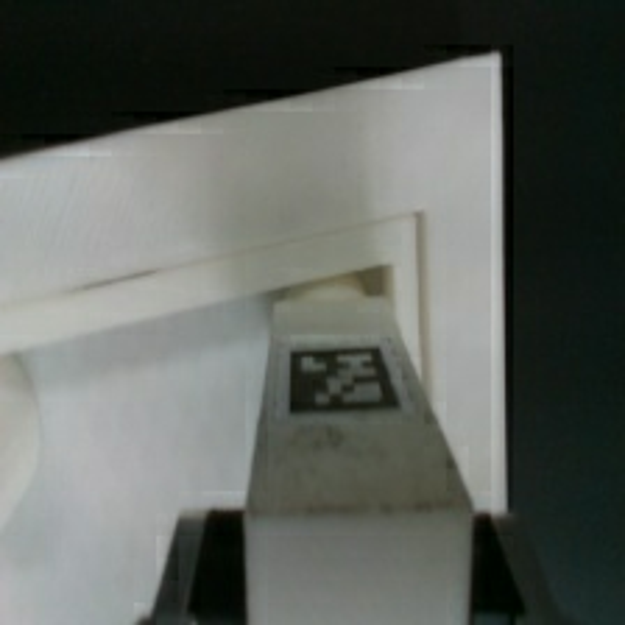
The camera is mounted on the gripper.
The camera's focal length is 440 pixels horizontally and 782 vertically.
For the log: distance between pixel (x=467, y=121) and the leg located at (x=350, y=447), in cm? A rough figure will do.
7 centimeters

Estimate how far from the lens the leg located at (x=350, y=447) is. [cm] A rough figure will do.
7 centimeters

Camera-wise, pixel (x=467, y=121) or pixel (x=322, y=559), which is closer?
Pixel (x=322, y=559)

Looking at this photo, what's the depth of pixel (x=433, y=219), in cm? A rough figure will do.
12 centimeters

quick q: pixel (x=40, y=199) under 25 centimeters from the cam? Yes or no?
Yes

